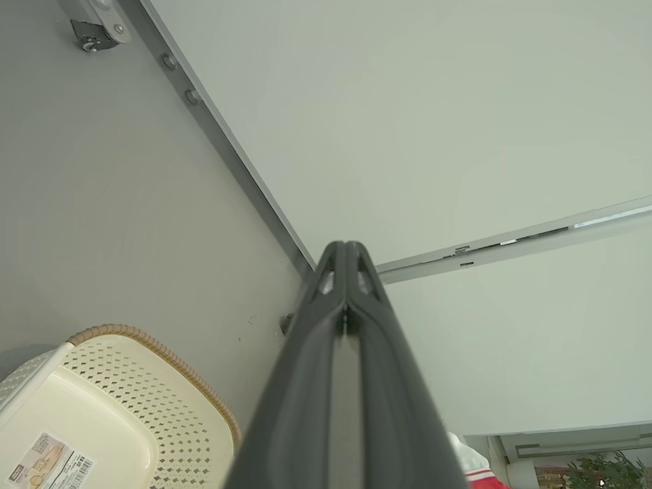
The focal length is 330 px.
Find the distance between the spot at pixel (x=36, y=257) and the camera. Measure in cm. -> The spot at pixel (x=36, y=257) sits about 47.1 centimetres away.
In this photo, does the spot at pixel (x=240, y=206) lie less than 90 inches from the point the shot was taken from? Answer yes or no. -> yes
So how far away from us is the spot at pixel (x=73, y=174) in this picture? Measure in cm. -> Close to 55.1 centimetres.
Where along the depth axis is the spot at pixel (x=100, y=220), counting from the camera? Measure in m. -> Somewhere near 0.574 metres.
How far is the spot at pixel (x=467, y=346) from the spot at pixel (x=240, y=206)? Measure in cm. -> Looks like 89.6 centimetres.
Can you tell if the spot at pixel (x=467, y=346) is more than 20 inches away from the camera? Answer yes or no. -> yes
